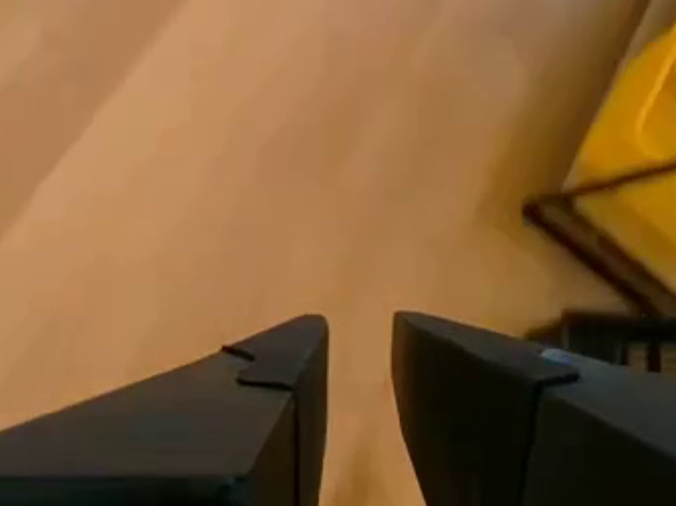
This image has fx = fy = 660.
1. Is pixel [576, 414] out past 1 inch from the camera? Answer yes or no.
Yes
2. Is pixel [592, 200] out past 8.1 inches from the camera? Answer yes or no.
Yes
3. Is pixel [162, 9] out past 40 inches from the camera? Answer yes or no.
No
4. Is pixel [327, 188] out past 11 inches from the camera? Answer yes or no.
Yes
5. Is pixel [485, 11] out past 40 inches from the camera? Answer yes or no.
No
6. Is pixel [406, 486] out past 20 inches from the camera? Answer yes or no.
No
